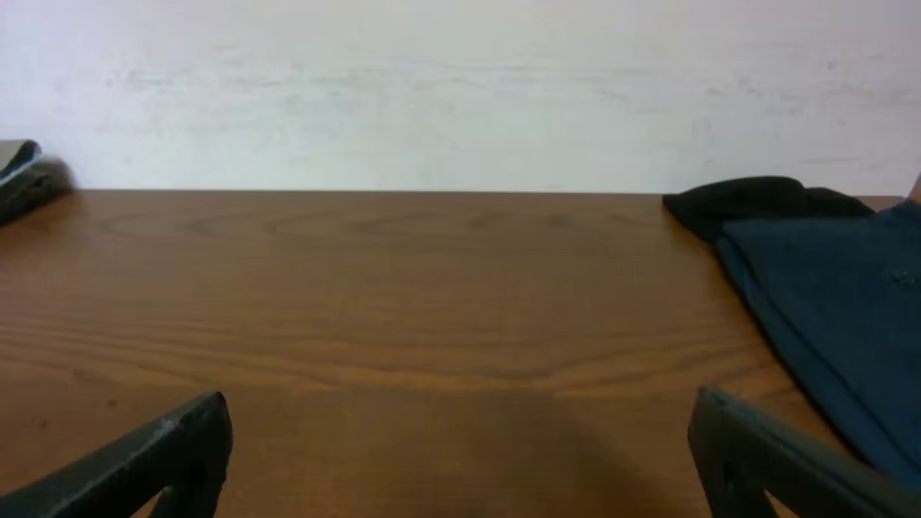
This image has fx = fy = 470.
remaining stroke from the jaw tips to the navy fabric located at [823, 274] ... 28.0 centimetres
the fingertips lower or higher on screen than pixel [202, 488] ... higher
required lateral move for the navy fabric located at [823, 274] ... right
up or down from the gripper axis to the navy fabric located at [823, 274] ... down
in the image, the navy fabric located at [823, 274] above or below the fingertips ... above
